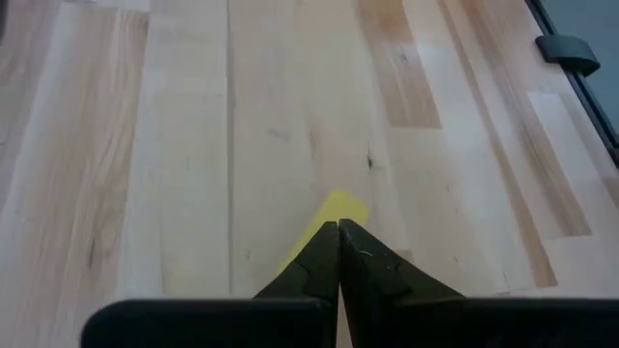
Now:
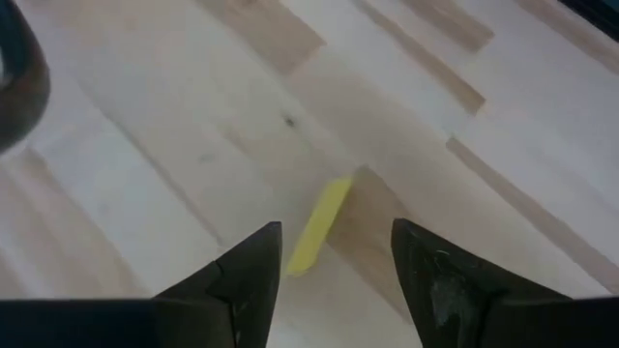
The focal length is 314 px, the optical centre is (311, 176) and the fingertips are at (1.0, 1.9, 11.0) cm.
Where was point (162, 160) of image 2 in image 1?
[239, 108]
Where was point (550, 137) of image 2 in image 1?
out of view
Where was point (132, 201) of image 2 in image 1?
[185, 117]
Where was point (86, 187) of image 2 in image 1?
[161, 76]
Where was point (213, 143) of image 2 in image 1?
[293, 128]
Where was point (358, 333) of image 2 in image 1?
out of view
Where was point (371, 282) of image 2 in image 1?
out of view
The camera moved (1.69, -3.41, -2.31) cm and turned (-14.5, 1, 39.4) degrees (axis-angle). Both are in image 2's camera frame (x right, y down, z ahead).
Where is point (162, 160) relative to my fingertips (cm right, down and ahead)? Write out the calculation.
Match in image 1: (239, 108)
Lens distortion: small
Corrected for the turn = (239, 108) rotated by (14.5, -1, -39.4) degrees = (172, 95)
Disparity in y = 95 − 160 = -65 px
Pixels from centre = 95 − 176 = -81 px
Depth = (focal length × move down − pixels from centre × move ahead) / disparity = (314 × (-3.41) − (-81) × (-2.31)) / (-65) = (-1070.74 − 187.11) / (-65) = -1257.85 / (-65) = 19.4 cm
Right of the camera = (x − centre x) × depth / focal length = (162 − 311) × 19.4 / 314 = -9.2 cm
Down from the camera = (y − centre y) × depth / focal length = (160 − 176) × 19.4 / 314 = -1.0 cm
From the fingertips = (right, down, depth) − fingertips = (-9.2, -1.0, 19.4) − (1.0, 1.9, 11.0) = (-10.2, -2.9, 8.4) cm
Would the fingertips close on that exact spot? no
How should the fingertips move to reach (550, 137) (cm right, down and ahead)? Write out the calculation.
Match in image 1: out of view, so can't triangulate
Estimated depth ≈ 19.9 cm
Right of the camera ≈ 15.4 cm
Down from the camera ≈ -2.5 cm
From the fingertips = (right, down, depth) − fingertips = (15.4, -2.5, 19.9) − (1.0, 1.9, 11.0) = (14.4, -4.4, 8.9) cm
Would the fingertips close on that exact spot? no
